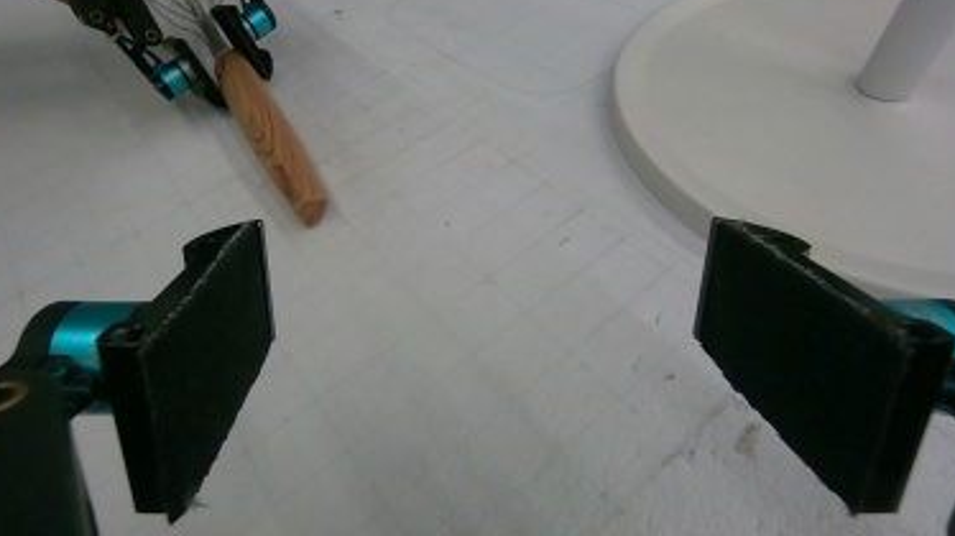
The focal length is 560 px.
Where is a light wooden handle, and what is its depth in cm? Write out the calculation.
Location: (256, 108)
Endpoints: (253, 149), (290, 127)
Span in the image = sqrt((290 - 253)^2 + (149 - 127)^2) = 43 px
Actual span ≈ 1.9 cm
Distance from the camera = focal length * actual span / span in the image = 560 * 1.9 / 43 = 24.7 cm
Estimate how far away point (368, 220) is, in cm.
22.1
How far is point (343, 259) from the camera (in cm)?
20.9
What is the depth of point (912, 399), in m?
0.063
